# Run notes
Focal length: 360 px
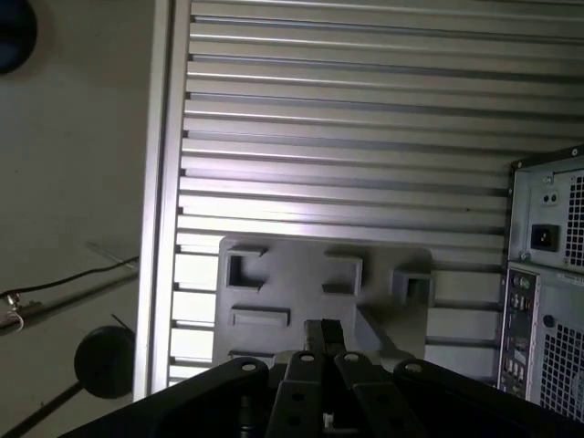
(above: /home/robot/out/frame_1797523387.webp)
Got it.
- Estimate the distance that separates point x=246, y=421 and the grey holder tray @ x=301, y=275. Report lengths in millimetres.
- 261 millimetres or so.
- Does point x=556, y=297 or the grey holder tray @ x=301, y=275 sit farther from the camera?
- The more distant is the grey holder tray @ x=301, y=275.
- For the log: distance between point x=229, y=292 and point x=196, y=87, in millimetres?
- That's roughly 214 millimetres.
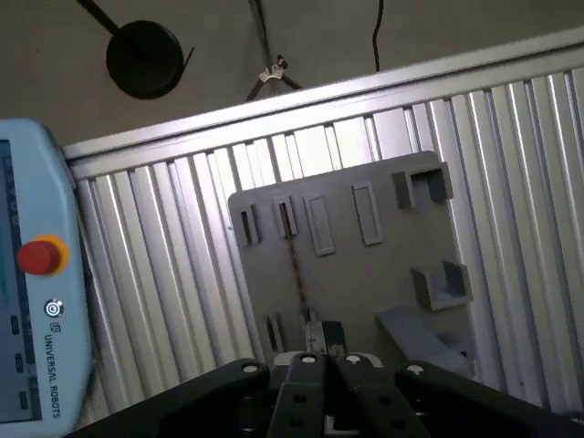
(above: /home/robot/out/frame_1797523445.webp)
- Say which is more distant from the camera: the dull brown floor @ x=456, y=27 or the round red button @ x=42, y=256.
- The dull brown floor is deeper.
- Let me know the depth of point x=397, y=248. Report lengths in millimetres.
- Looks like 349 millimetres.
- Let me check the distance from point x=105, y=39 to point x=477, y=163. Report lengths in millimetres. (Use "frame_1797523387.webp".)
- They're about 1246 millimetres apart.
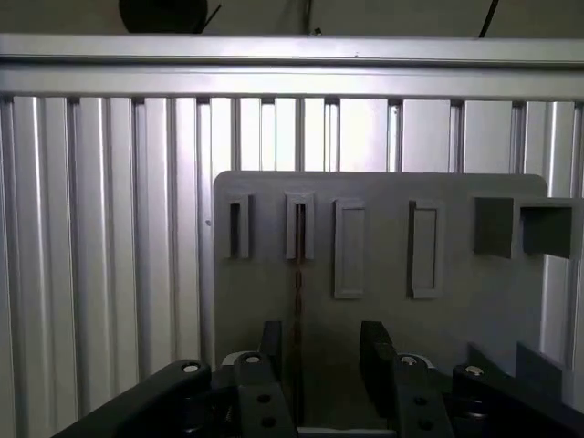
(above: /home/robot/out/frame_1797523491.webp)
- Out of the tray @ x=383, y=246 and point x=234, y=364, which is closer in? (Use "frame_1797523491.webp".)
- That's point x=234, y=364.
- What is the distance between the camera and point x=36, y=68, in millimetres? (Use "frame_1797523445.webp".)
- Approximately 1145 millimetres.
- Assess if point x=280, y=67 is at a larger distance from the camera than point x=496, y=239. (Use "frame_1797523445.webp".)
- Yep
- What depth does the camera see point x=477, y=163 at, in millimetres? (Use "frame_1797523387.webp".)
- 365 millimetres or so.
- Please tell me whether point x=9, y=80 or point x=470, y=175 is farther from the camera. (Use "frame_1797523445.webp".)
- Point x=9, y=80, I'd say.
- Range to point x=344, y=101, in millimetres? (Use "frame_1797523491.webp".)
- 221 millimetres from the camera.
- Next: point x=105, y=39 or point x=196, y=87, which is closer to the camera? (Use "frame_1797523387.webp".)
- Closer: point x=196, y=87
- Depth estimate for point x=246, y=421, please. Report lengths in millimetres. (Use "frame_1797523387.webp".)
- About 105 millimetres from the camera.
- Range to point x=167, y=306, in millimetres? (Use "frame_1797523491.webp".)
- 226 millimetres from the camera.
